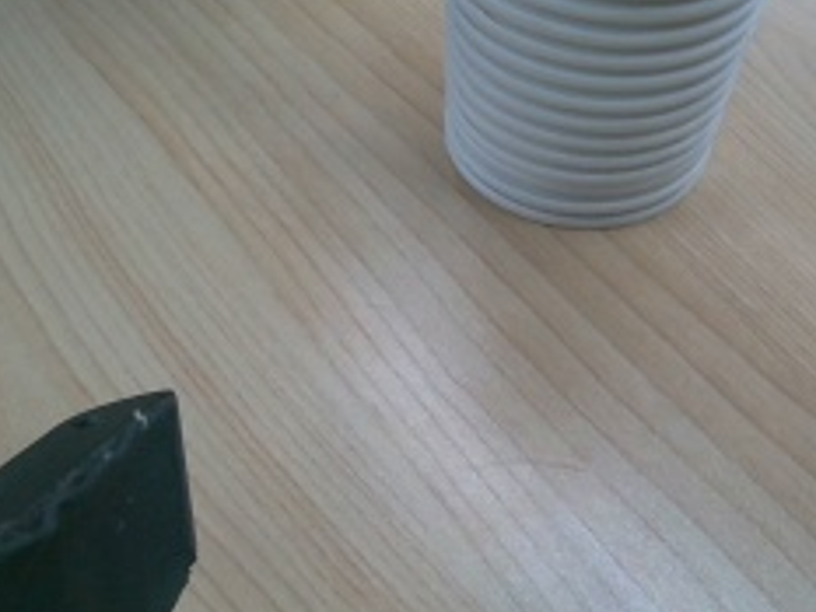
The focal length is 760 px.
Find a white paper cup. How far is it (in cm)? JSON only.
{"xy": [600, 36], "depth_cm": 14.8}
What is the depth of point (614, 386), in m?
0.170
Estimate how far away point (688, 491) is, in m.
0.158
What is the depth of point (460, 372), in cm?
17.1
